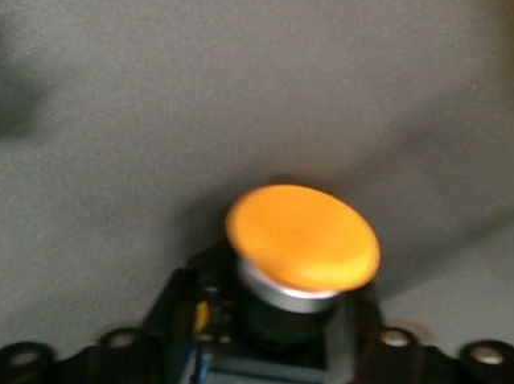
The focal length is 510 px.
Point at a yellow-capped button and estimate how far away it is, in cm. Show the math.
Pixel: (300, 234)
Edges: (236, 205), (374, 274)
Apparent span = sqrt((374 - 236)^2 + (274 - 205)^2) = 154 px
Physical span ≈ 4.0 cm
Depth = focal length * physical span / apparent span = 510 * 4.0 / 154 = 13.2 cm
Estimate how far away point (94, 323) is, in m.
0.162
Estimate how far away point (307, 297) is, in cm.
12.4
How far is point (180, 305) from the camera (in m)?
0.138
